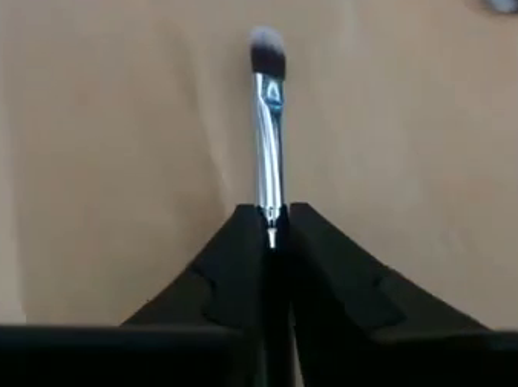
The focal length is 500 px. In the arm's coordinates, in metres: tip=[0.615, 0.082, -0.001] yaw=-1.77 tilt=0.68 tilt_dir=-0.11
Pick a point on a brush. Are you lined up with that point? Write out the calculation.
Brush: at (267, 112)
Going straight down, the gripper lands at: (272, 227)
Gap right in the picture ≈ 0.000 m
Gap up in the picture ≈ 0.027 m
Picture right, in the arm's axes = (cos(yaw), sin(yaw)) = (cos(-1.77), sin(-1.77)) = (-0.198, -0.980)
Picture up, in the arm's axes = (-sin(yaw), cos(yaw)) = (0.980, -0.198)
Move = gap right × picture right + gap up × picture up = 0.000 × (-0.198, -0.980) + 0.027 × (0.980, -0.198) = (0.026, -0.005) m
New position = tip + move = (0.615, 0.082) + (0.026, -0.005) = (0.641, 0.077) m
Length of the move = √(0.026² + (-0.005)²) = 0.026 m
Lined up (within 0.02 m)? 0.026 ≥ 0.02, so no
